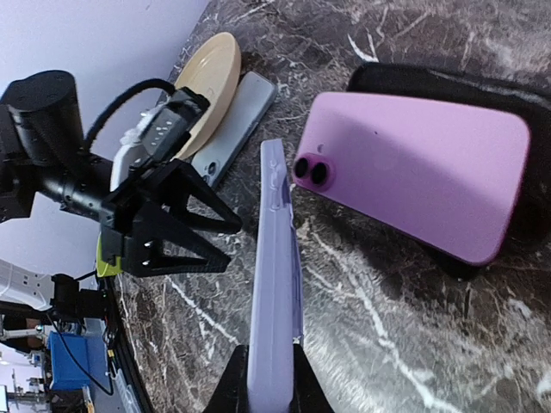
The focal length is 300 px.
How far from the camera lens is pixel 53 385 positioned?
583 millimetres

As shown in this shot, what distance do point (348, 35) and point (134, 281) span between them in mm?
479

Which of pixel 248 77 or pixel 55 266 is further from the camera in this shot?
pixel 55 266

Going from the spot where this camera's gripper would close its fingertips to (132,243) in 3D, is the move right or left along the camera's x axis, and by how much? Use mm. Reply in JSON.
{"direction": "left", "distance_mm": 99}

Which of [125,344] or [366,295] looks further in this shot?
[125,344]

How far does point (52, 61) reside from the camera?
1.507ft

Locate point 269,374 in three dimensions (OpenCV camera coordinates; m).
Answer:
(0.000, 0.043, 0.067)

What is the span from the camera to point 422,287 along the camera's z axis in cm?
15.4

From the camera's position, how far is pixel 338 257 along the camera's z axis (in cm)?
20.1

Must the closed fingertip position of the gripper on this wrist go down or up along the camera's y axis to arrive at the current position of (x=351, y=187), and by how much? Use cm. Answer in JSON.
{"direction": "up", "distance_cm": 6.3}

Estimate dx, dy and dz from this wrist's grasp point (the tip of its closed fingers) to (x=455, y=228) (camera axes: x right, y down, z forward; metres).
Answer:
(0.084, -0.042, 0.020)

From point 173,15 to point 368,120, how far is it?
0.620 metres

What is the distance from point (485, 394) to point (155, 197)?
0.263 metres

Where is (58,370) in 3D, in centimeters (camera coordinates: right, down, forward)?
(-56.9, 44.3, 57.6)

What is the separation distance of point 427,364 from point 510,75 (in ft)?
0.606

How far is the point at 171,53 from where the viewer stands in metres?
0.601

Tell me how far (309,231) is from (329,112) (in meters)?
0.090

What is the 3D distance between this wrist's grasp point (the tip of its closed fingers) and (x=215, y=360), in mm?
214

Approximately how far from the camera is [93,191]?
0.213 meters

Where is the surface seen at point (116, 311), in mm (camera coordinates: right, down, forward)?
(-301, 207, 512)

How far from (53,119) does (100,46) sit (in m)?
0.491

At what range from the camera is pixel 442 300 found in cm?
14.3

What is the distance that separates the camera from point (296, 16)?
29.6 cm

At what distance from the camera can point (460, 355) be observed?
126 millimetres

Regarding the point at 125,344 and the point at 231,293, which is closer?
the point at 231,293

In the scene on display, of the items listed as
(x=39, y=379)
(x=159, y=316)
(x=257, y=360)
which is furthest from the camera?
(x=39, y=379)

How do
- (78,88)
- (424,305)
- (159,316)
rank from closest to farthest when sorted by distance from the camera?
(424,305) → (159,316) → (78,88)
